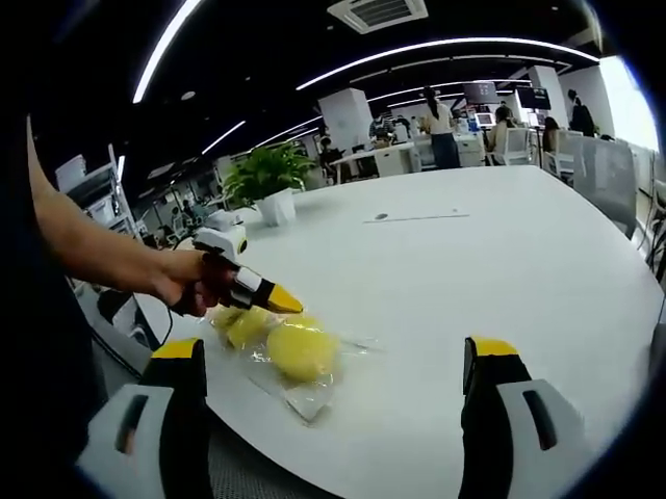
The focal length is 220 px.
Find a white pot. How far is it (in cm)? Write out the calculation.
Position in the image: (278, 210)
Edges: (263, 215), (294, 203)
Span in pixels = √((294 − 263)² + (215 − 203)²) = 33 px
Real span ≈ 13.8 cm
Depth = focal length × real span ÷ span in pixels = 220 × 13.8 ÷ 33 = 92.0 cm
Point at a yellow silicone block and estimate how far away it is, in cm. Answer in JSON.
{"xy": [302, 350], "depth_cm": 22.8}
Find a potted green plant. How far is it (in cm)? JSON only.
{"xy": [264, 179], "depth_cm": 73.6}
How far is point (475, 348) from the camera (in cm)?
7.7
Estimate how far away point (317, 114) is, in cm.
520.7
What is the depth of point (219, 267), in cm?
25.6
